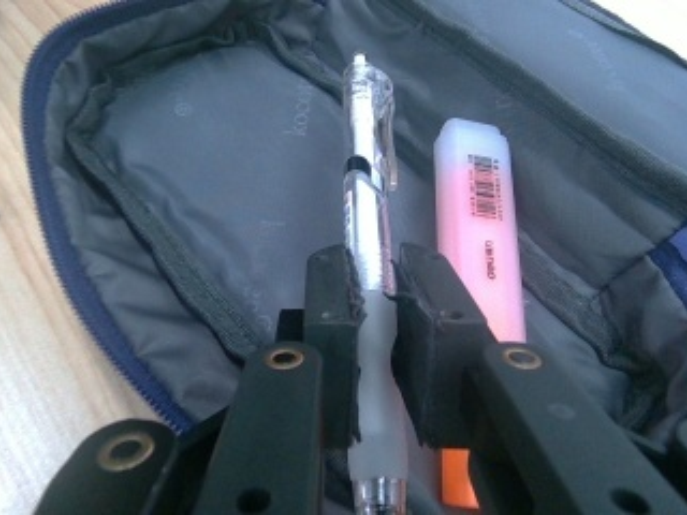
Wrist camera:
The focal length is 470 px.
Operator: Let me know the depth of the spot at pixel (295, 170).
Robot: approximately 0.173 meters
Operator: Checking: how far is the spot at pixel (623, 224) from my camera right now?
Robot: approximately 0.151 meters
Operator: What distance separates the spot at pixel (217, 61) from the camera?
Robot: approximately 0.190 meters
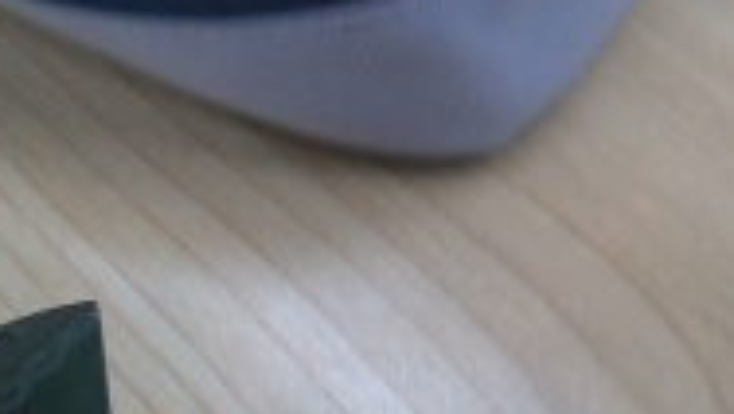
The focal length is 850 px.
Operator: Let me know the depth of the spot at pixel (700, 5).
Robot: approximately 0.175 meters
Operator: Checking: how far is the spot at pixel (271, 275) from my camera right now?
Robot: approximately 0.137 meters
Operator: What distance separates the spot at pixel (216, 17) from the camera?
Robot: approximately 0.122 meters
